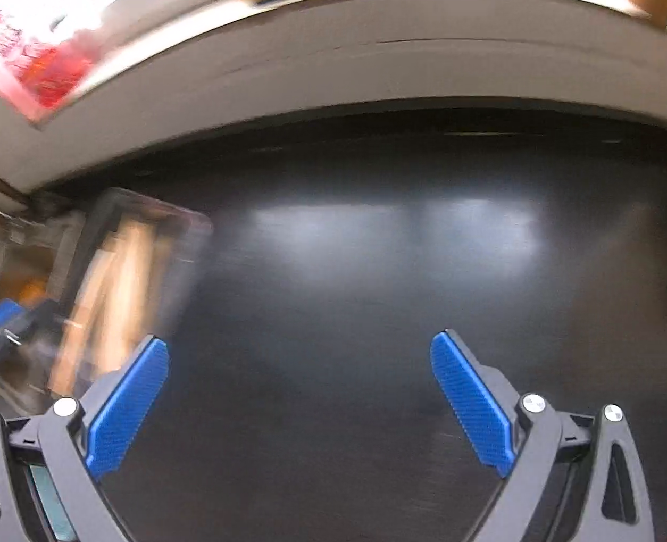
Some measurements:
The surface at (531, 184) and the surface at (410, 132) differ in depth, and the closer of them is the surface at (531, 184).
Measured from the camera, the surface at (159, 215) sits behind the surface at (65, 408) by thirty-one centimetres.
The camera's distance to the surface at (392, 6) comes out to twenty-two centimetres.
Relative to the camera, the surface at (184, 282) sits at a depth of thirty-six centimetres.
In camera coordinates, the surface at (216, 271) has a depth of thirty-six centimetres.
